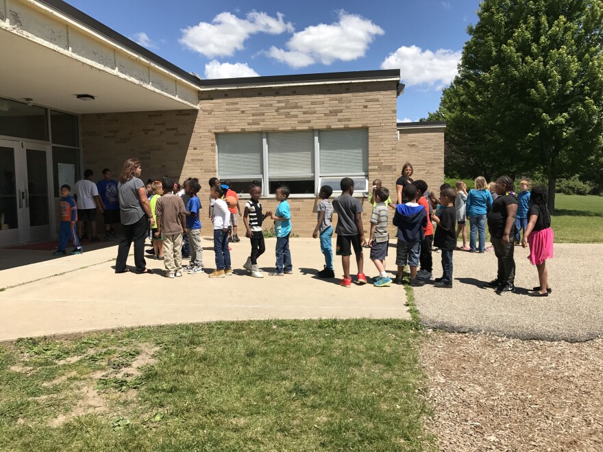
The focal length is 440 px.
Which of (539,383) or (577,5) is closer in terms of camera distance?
(539,383)

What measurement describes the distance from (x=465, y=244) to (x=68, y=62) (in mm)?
9349

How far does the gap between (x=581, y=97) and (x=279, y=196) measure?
20029mm

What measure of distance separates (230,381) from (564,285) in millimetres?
5725

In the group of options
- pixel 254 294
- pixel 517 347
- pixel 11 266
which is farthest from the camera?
pixel 11 266

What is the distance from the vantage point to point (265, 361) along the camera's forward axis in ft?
13.1

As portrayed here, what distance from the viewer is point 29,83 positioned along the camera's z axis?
31.1 feet

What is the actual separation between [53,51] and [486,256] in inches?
363

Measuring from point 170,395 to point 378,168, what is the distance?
9601mm

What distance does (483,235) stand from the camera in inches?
398

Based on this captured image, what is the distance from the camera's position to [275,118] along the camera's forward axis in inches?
490

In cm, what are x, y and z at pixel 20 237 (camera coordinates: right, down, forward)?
(-717, 29, 1116)

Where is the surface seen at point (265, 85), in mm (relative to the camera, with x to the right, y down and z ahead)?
(-1014, -3969, 12344)

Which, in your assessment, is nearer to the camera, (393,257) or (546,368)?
(546,368)

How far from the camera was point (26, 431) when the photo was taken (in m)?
2.95

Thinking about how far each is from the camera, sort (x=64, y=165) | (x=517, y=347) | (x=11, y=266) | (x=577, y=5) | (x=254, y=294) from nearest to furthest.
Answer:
1. (x=517, y=347)
2. (x=254, y=294)
3. (x=11, y=266)
4. (x=64, y=165)
5. (x=577, y=5)

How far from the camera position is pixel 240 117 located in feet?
41.3

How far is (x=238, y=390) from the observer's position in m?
3.46

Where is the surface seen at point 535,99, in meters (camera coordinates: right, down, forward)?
(11.07, -5.98, 20.72)

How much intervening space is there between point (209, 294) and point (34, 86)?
698 centimetres

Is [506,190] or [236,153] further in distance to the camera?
[236,153]

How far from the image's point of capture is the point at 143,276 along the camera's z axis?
7.62 metres

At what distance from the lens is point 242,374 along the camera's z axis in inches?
148
